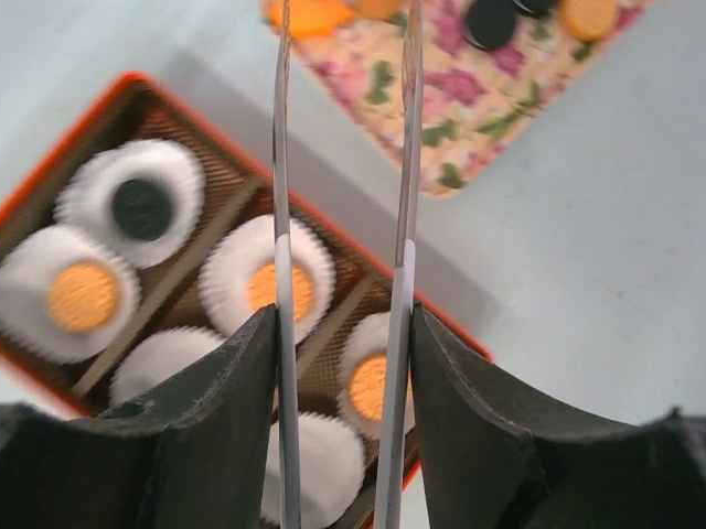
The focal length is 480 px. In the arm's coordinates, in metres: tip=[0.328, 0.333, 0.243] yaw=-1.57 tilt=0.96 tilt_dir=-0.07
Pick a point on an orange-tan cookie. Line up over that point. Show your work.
Orange-tan cookie: at (83, 294)
Where the gripper would land: (319, 306)
Gap right in the image ≈ -0.169 m
Gap up in the image ≈ 0.008 m
Image right, in the arm's axes = (cos(yaw), sin(yaw)) = (cos(-1.57), sin(-1.57)) = (0.001, -1.000)
Image up, in the arm's axes = (-sin(yaw), cos(yaw)) = (1.000, 0.001)
Move = gap right × image right + gap up × image up = -0.169 × (0.001, -1.000) + 0.008 × (1.000, 0.001) = (0.008, 0.169) m
Target = tip + move = (0.328, 0.333) + (0.008, 0.169) = (0.336, 0.502) m
Length of the move = √(0.008² + 0.169²) = 0.169 m
Lined up already (within 0.02 m)? 0.169 ≥ 0.02, so no
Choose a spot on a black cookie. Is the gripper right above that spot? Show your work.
Black cookie: at (141, 206)
Where the gripper would land: (319, 306)
Gap right in the image ≈ -0.130 m
Gap up in the image ≈ 0.072 m
Image right, in the arm's axes = (cos(yaw), sin(yaw)) = (cos(-1.57), sin(-1.57)) = (0.001, -1.000)
Image up, in the arm's axes = (-sin(yaw), cos(yaw)) = (1.000, 0.001)
Move = gap right × image right + gap up × image up = -0.130 × (0.001, -1.000) + 0.072 × (1.000, 0.001) = (0.072, 0.130) m
Target = tip + move = (0.328, 0.333) + (0.072, 0.130) = (0.400, 0.463) m
Length of the move = √(0.072² + 0.130²) = 0.149 m
Lined up (within 0.02 m)? 0.149 ≥ 0.02, so no
